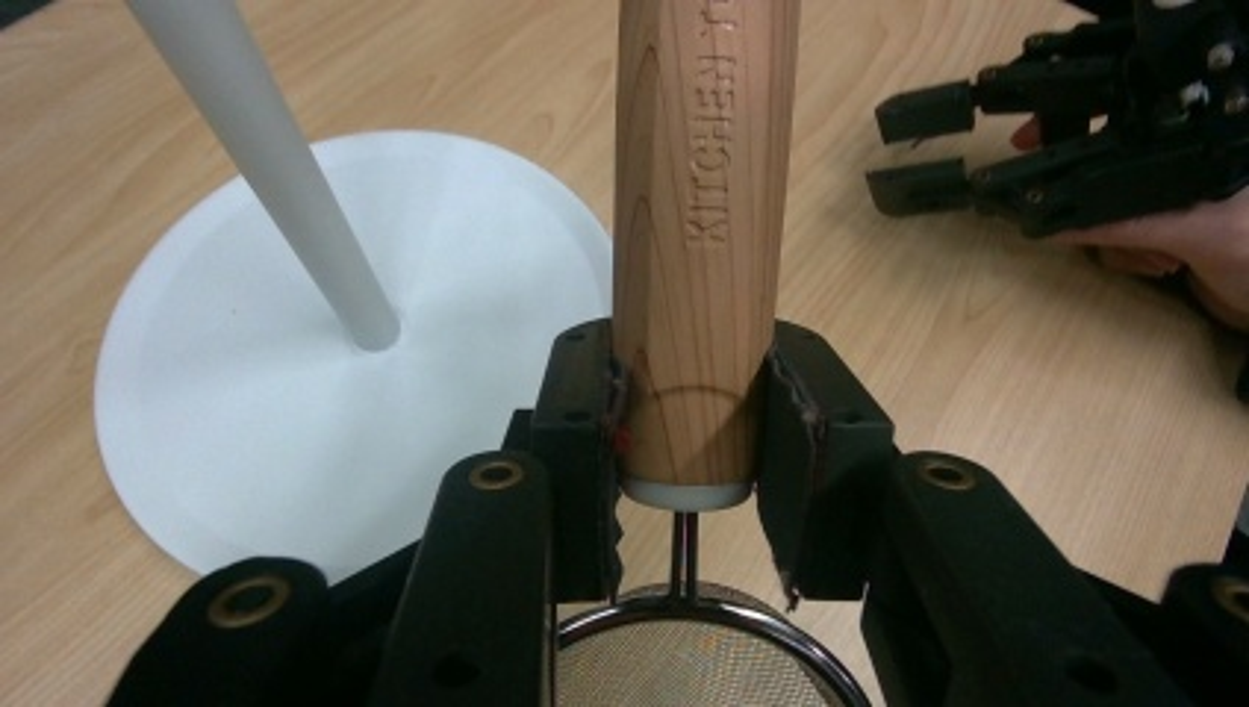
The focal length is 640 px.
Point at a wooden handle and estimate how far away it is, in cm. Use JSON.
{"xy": [708, 51], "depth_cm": 8.4}
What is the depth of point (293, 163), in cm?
17.1
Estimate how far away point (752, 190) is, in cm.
8.9
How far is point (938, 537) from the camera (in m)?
0.06
